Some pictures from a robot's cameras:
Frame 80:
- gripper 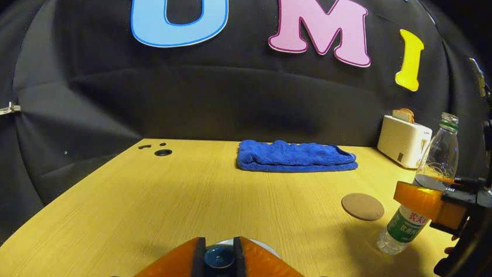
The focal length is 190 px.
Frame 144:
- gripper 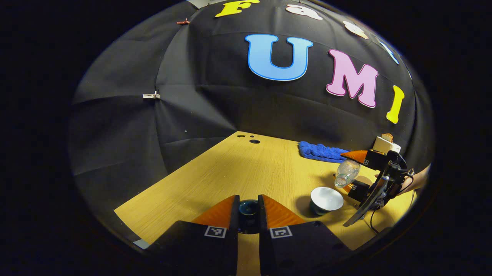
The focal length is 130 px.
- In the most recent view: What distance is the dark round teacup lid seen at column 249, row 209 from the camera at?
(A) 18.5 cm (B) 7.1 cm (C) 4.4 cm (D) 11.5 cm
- (D) 11.5 cm
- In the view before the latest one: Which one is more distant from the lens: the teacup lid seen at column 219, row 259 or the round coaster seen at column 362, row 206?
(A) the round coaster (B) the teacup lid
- (A) the round coaster
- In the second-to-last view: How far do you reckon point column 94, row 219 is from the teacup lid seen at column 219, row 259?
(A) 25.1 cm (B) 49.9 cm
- (A) 25.1 cm
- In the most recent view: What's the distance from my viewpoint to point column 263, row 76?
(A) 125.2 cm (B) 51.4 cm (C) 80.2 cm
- (B) 51.4 cm
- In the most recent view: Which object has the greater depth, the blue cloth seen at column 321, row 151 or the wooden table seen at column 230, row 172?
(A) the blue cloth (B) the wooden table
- (A) the blue cloth
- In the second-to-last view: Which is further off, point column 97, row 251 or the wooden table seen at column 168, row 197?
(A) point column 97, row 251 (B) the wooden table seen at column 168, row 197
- (B) the wooden table seen at column 168, row 197
